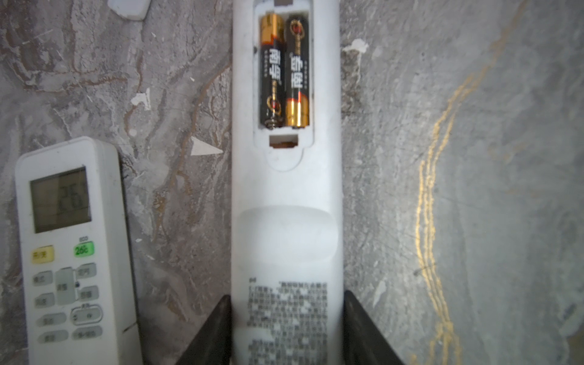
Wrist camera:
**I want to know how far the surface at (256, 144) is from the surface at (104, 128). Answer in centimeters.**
10.6 centimeters

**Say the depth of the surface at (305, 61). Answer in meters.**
0.085 meters

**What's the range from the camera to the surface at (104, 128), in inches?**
4.9 inches

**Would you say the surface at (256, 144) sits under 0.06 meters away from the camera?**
no

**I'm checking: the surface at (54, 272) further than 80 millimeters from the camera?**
yes

